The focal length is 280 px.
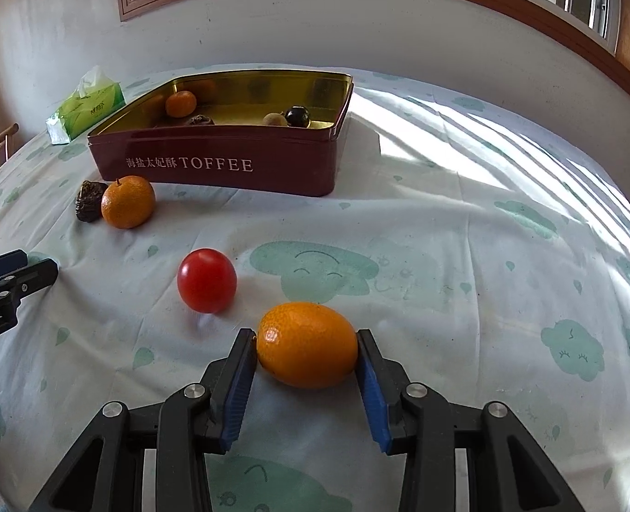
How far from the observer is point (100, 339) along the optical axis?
0.119 meters

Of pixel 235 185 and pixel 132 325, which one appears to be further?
pixel 235 185

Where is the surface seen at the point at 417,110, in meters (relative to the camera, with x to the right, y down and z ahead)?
(0.144, -0.204, 0.343)

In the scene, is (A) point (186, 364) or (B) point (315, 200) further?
(B) point (315, 200)

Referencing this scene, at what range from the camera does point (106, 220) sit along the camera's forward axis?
16.3 cm

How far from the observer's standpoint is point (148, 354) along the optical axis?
11.8 centimetres

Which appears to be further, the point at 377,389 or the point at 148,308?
the point at 148,308

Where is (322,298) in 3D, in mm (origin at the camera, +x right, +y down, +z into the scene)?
(4, 22, 145)

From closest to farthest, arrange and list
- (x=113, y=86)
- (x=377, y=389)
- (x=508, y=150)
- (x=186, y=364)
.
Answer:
(x=377, y=389)
(x=186, y=364)
(x=508, y=150)
(x=113, y=86)

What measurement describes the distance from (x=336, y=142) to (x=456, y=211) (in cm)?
10.4

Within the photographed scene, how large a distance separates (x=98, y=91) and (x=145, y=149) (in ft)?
1.093

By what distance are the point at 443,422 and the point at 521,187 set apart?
27.6 cm

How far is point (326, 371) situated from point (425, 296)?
7.8 cm

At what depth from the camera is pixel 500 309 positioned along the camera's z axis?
141 mm

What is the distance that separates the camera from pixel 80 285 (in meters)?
0.141

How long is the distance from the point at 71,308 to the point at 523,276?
0.301 meters

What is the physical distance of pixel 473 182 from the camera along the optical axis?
0.226 meters

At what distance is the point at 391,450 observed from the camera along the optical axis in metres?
0.062

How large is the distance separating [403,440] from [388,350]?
0.215ft

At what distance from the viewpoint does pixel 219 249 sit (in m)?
0.163

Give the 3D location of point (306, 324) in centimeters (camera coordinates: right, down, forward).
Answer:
(-0.3, 2.5, 10.0)

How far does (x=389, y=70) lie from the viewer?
54.2cm

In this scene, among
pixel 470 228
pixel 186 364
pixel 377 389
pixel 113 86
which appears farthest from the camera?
pixel 113 86
